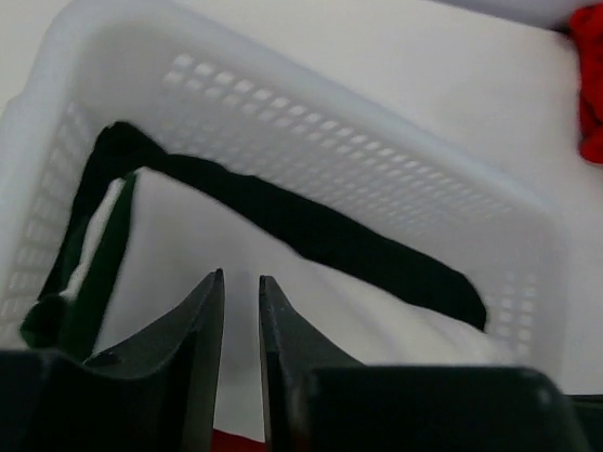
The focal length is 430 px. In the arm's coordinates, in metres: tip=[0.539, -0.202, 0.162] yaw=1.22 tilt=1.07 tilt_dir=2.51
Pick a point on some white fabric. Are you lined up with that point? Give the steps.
White fabric: pixel (186, 236)
Going straight down, the gripper lands at: (149, 282)
Error right in the image ≈ -0.008 m (as if seen from straight overhead; perspective puts the point's pixel right of the landing spot)
Error up in the image ≈ 0.020 m
Image right, in the arm's axes = (cos(yaw), sin(yaw)) = (cos(1.22), sin(1.22)) = (0.344, 0.939)
Image up, in the arm's axes = (-sin(yaw), cos(yaw)) = (-0.939, 0.344)
Move = error right × image right + error up × image up = -0.008 × (0.344, 0.939) + 0.020 × (-0.939, 0.344) = (-0.022, -0.001) m
Target = tip + move = (0.539, -0.202) + (-0.022, -0.001) = (0.517, -0.203) m
Distance to move = √((-0.022)² + (-0.001)²) = 0.022 m
Lined up (within 0.02 m)? 0.022 ≥ 0.02, so no
